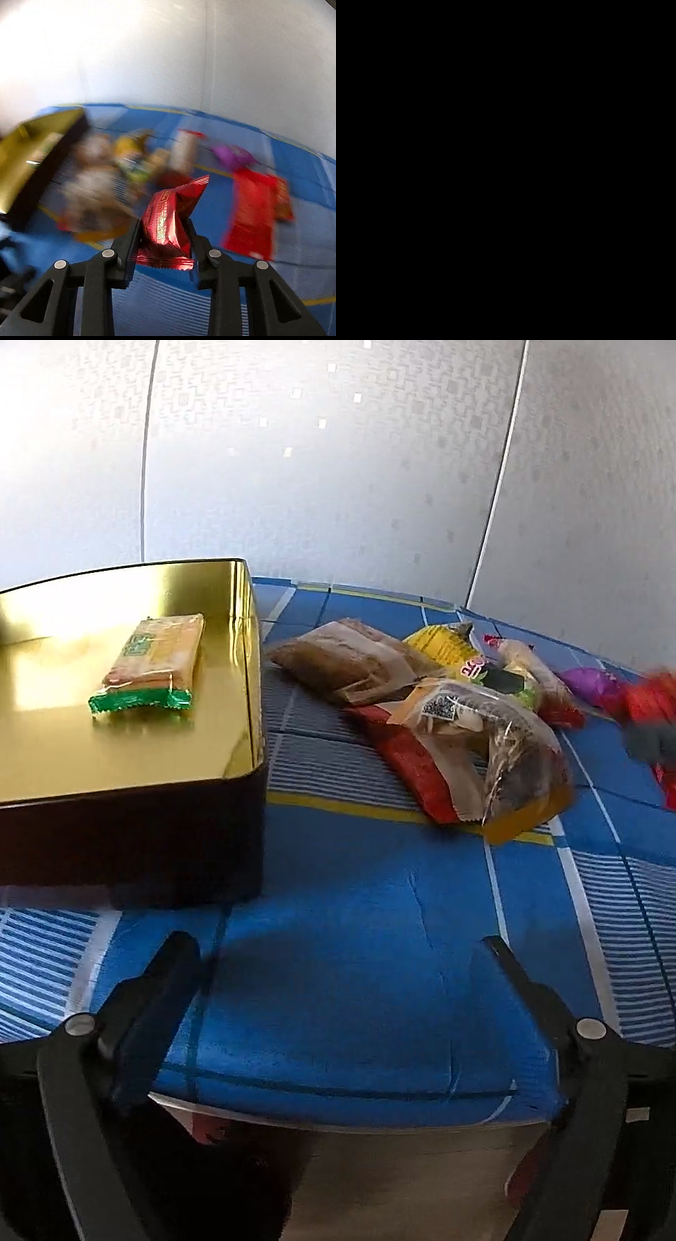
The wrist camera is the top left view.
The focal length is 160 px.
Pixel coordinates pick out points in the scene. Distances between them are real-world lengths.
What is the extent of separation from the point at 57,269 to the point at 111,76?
0.481 metres

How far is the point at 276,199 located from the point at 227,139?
148mm

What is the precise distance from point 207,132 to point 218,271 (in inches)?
10.41

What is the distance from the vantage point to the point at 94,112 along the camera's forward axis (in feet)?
1.287

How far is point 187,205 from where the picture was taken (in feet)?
0.359

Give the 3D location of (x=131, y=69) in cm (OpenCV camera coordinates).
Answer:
(-9.5, -26.8, 36.8)

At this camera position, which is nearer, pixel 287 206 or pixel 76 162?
pixel 287 206

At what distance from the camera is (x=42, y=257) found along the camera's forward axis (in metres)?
0.124

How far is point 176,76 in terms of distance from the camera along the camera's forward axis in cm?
35.1

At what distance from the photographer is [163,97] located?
400mm

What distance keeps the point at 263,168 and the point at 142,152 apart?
0.189 m

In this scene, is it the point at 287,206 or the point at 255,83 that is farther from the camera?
the point at 255,83

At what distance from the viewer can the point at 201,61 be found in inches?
12.02

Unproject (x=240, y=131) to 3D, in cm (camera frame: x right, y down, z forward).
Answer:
(14.7, -7.6, 30.1)

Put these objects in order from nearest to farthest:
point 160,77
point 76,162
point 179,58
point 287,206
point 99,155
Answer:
point 287,206
point 99,155
point 76,162
point 179,58
point 160,77

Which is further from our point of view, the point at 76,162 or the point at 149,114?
the point at 149,114

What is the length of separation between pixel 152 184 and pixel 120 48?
380 mm

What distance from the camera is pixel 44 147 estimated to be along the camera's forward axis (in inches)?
9.86

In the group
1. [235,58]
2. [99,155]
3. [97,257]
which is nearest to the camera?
[97,257]

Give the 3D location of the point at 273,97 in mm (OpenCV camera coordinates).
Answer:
(247, -170, 290)

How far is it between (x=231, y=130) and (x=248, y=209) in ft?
0.618

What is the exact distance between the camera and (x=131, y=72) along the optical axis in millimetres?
374

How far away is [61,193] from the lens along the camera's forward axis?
194 mm
